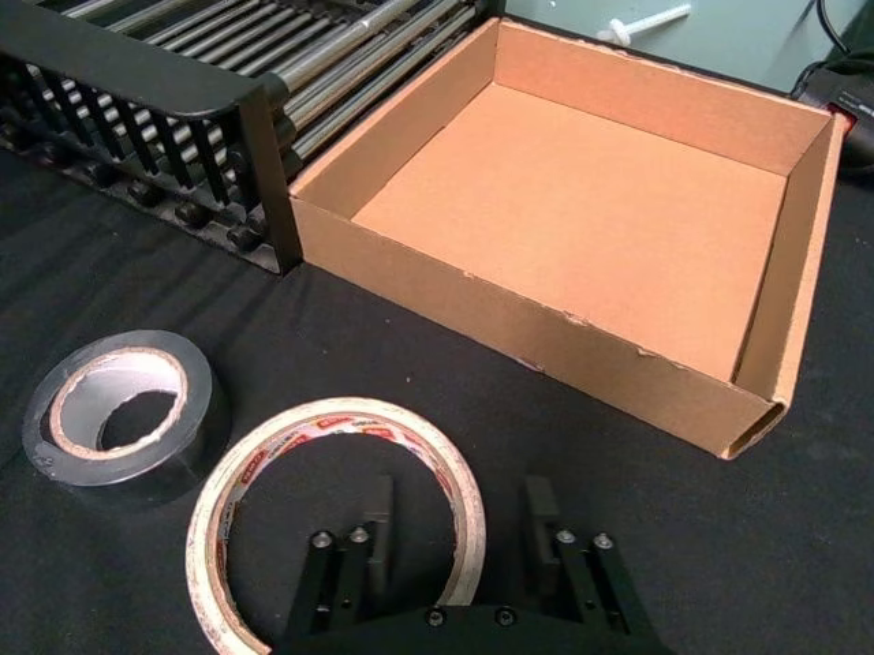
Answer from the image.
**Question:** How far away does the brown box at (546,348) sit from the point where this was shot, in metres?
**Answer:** 0.206 meters

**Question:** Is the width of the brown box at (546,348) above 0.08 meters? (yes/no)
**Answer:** yes

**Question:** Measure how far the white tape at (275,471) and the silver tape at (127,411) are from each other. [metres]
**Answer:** 0.065 meters

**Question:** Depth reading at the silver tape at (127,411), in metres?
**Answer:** 0.203 meters

